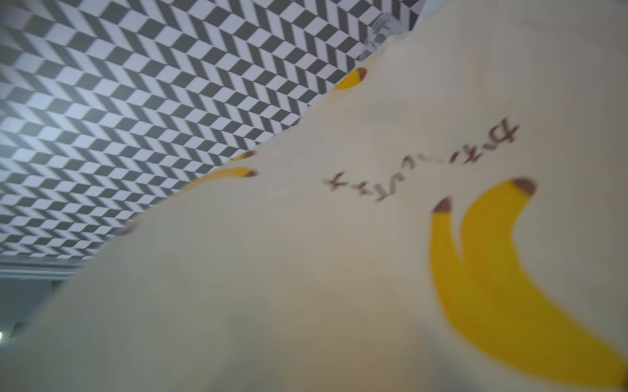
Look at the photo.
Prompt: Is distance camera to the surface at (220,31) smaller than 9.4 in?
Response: no

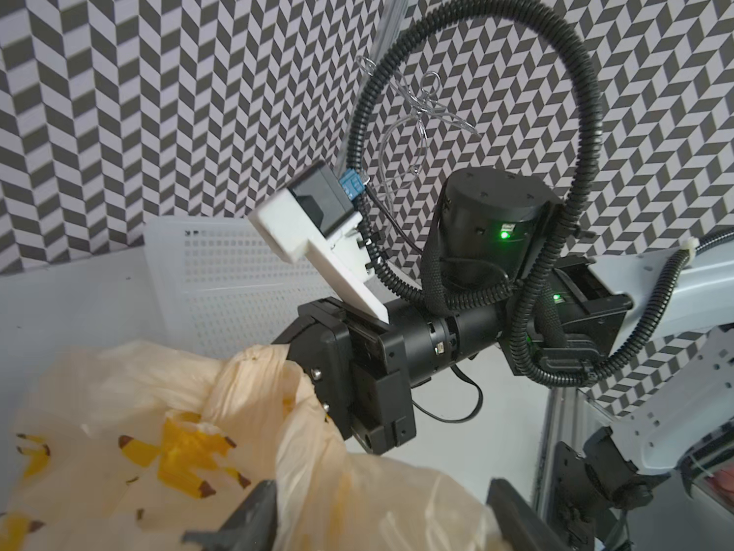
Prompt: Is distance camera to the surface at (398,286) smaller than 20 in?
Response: yes

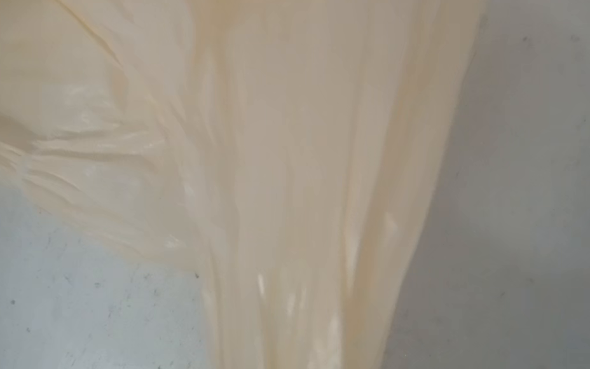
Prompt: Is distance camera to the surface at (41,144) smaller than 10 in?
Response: yes

